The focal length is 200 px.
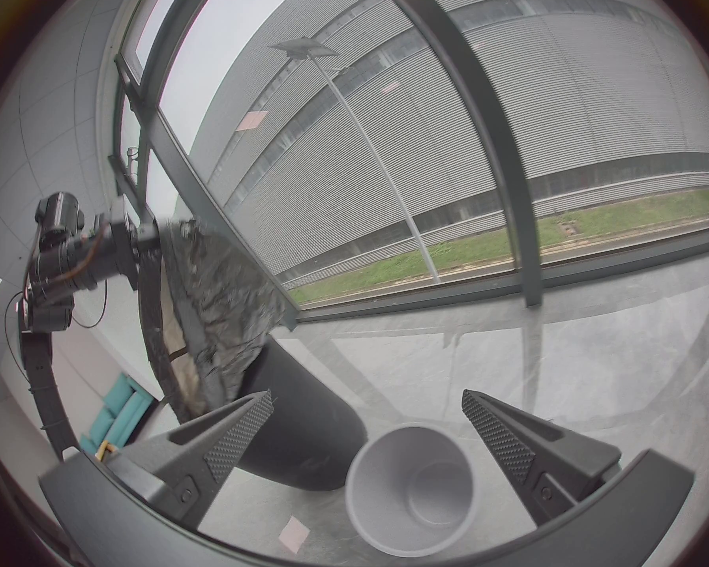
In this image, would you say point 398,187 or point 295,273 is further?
point 295,273

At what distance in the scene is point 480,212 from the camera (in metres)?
0.63

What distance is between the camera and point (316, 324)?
1365 mm

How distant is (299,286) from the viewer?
1289 millimetres

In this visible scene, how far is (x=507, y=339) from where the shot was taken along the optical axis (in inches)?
21.43

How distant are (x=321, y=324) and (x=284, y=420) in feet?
3.08

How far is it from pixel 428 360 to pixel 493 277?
16.67 inches

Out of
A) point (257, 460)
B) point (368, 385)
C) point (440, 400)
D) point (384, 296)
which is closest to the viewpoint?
point (257, 460)

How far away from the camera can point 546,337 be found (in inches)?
18.05

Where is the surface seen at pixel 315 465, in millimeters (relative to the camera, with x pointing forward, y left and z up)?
(410, 106, -467)

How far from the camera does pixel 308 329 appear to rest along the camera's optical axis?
1.37 m

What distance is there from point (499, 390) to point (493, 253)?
0.50 m

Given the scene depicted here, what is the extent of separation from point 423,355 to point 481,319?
25.6 centimetres

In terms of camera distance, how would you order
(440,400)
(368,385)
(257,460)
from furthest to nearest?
(368,385), (440,400), (257,460)

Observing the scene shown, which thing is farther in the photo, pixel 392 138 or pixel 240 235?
pixel 240 235

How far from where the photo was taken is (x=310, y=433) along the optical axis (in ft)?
1.38

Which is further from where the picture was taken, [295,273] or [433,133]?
[295,273]

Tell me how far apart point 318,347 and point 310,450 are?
72.7 cm

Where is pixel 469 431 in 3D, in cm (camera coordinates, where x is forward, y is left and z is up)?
(40.8, -29.8, -38.5)

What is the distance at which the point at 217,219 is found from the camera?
3.914ft

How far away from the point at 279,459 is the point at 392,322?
2.394 ft

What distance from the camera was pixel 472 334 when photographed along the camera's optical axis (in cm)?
64.7

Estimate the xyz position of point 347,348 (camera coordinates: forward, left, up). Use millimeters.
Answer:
(986, 38, -322)
